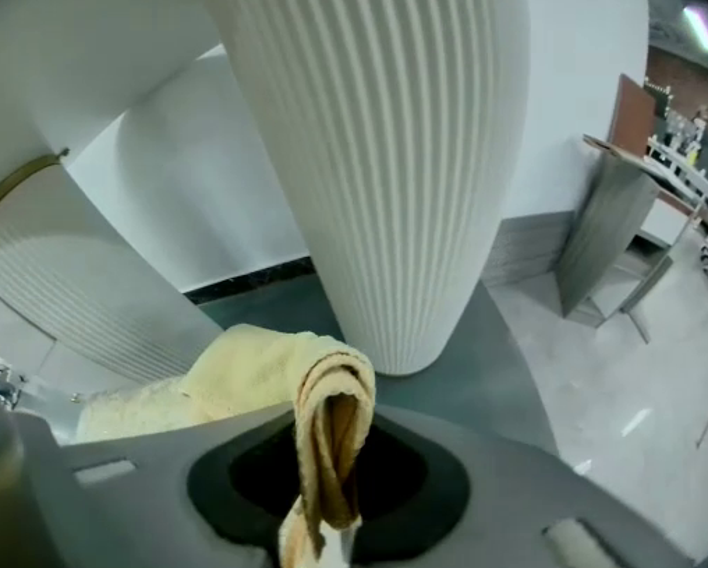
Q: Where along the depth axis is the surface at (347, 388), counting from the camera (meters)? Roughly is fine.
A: Roughly 0.08 metres
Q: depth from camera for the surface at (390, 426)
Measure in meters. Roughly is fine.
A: Roughly 0.07 metres
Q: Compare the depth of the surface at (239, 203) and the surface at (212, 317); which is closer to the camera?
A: The surface at (239, 203)
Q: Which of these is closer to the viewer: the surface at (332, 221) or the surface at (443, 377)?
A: The surface at (332, 221)
